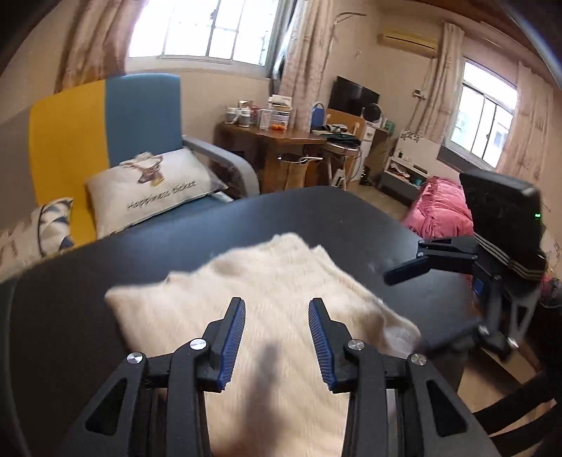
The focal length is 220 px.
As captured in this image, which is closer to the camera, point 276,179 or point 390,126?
point 276,179

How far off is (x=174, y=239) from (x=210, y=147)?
2.133 feet

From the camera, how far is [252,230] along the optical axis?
421 mm

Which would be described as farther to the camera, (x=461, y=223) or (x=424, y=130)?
(x=424, y=130)

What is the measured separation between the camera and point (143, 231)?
35.6 centimetres

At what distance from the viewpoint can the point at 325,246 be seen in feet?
1.39

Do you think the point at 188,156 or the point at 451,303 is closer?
the point at 451,303

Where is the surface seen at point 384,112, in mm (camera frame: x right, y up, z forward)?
(1477, 1814, 2331)

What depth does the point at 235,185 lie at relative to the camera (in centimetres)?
73.7

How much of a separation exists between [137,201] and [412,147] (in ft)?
9.75

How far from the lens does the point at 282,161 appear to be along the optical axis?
1249mm

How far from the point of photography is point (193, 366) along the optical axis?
67 millimetres

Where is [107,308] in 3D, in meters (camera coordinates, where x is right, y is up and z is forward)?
(-0.235, -0.090, 0.221)

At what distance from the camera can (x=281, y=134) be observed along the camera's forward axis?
1.22 metres

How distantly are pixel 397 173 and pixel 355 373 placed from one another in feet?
9.70

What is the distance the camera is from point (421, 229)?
0.81 m

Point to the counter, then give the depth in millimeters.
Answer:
[299, 218], 486 millimeters

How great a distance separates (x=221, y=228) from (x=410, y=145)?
2881mm
